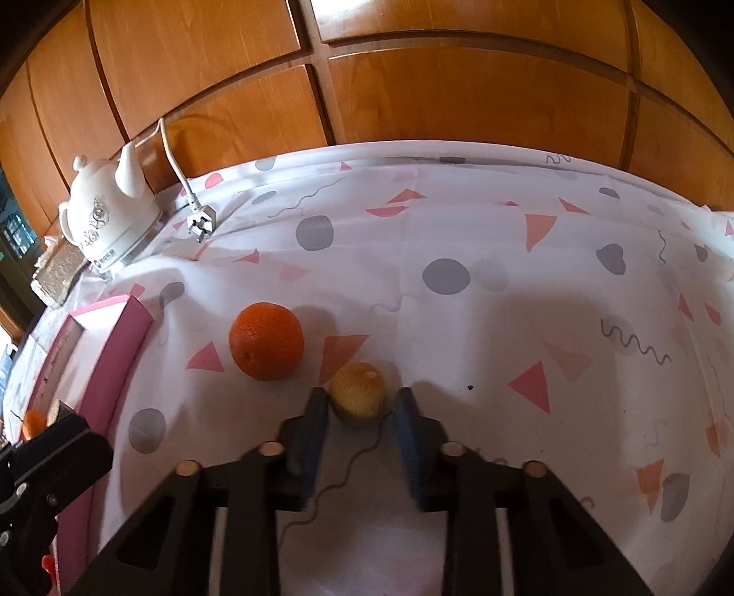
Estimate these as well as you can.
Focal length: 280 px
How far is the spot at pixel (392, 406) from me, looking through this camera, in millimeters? 126mm.
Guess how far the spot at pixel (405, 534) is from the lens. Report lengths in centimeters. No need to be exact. 9cm.
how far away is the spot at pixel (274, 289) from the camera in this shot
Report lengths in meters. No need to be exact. 0.18m.
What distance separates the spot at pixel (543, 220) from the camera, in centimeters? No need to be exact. 15cm.
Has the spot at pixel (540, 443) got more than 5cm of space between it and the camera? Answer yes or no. Yes.
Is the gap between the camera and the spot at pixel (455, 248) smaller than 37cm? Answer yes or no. Yes.
